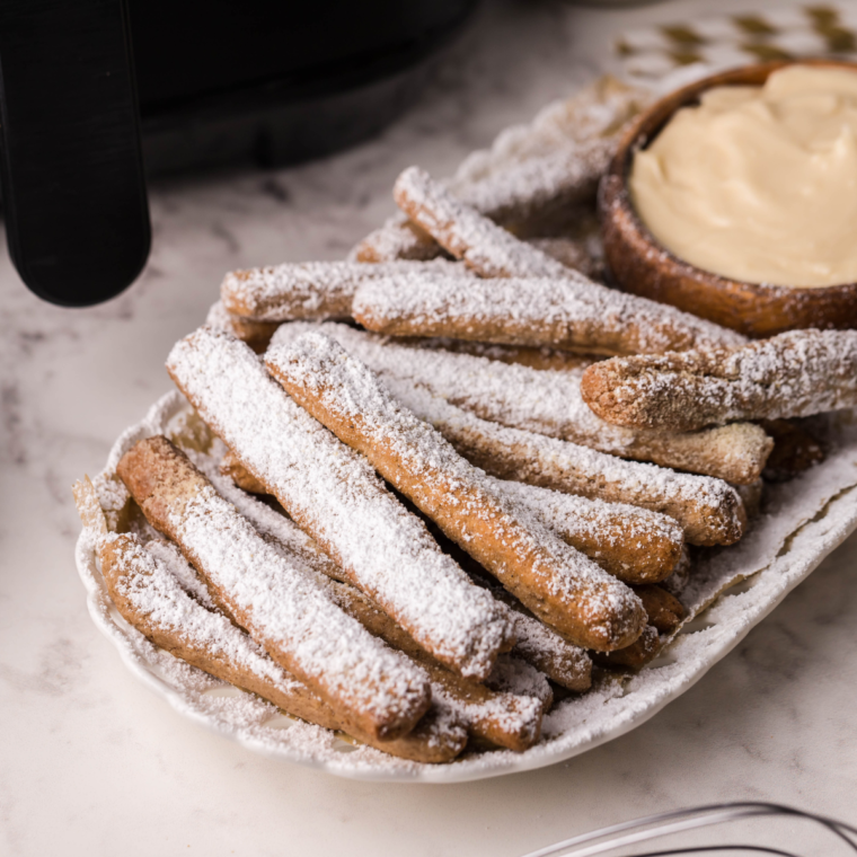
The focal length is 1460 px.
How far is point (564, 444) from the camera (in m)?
0.331
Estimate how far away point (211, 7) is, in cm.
38.9
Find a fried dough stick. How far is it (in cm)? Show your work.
Pixel: (553, 407)
Edge pixels: (285, 326), (762, 468)
Span in pixels = sqrt((762 - 285)**2 + (468 - 326)**2) = 498 px
Real span ~ 11.5 cm
Distance = focal length * real span / span in pixels = 1460 * 11.5 / 498 = 33.7 cm
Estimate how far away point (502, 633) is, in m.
0.289
